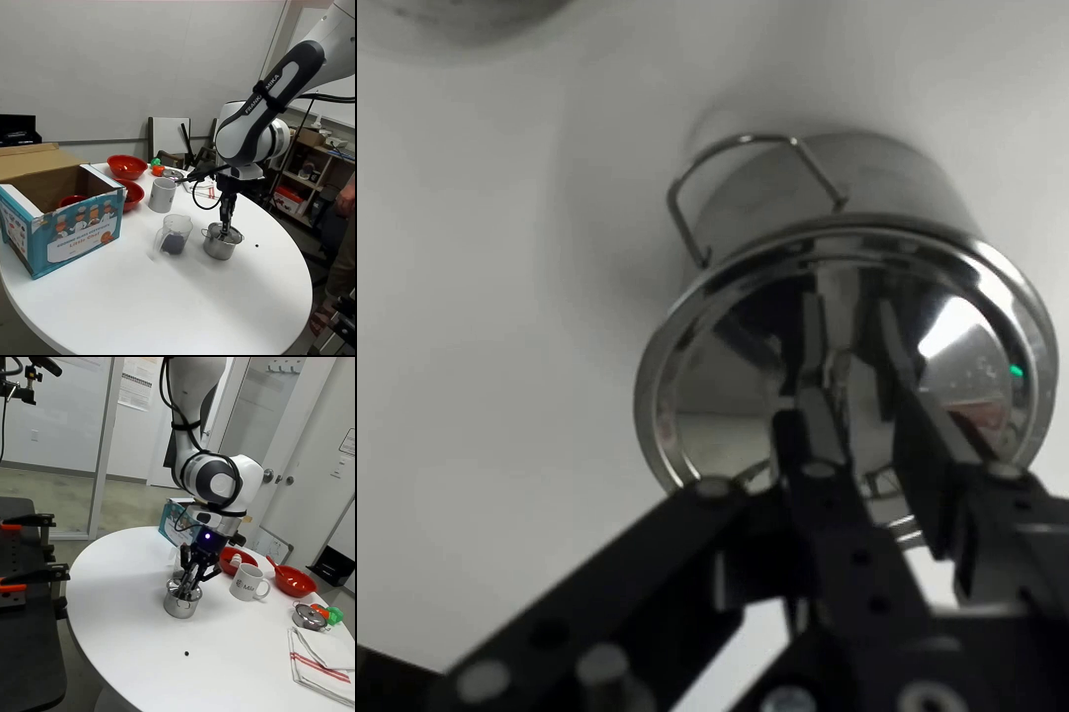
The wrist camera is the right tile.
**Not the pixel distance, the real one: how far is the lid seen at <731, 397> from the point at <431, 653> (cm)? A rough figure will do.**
Somewhere around 27 cm.

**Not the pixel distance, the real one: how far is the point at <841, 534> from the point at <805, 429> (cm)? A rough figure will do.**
Somewhere around 5 cm.

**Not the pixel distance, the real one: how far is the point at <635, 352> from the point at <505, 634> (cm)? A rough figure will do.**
Somewhere around 17 cm.

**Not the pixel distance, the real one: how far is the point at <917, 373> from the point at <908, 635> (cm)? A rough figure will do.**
Somewhere around 10 cm.

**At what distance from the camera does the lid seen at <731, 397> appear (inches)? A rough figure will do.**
7 in, roughly.

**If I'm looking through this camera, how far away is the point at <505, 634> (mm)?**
Its depth is about 89 mm.

